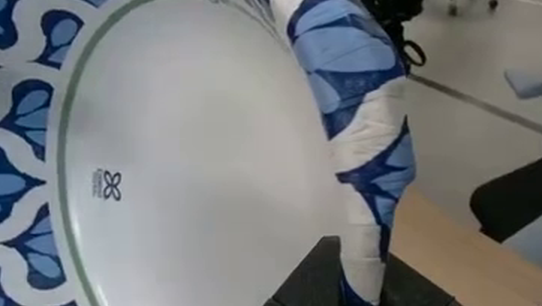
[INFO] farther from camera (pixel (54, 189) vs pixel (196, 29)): pixel (54, 189)
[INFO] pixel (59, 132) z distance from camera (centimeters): 17.8
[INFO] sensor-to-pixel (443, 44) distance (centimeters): 285.0
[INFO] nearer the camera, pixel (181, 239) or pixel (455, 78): pixel (181, 239)
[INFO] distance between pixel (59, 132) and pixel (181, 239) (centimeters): 6.0
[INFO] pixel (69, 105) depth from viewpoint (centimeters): 17.6
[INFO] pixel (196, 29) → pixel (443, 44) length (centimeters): 296.6
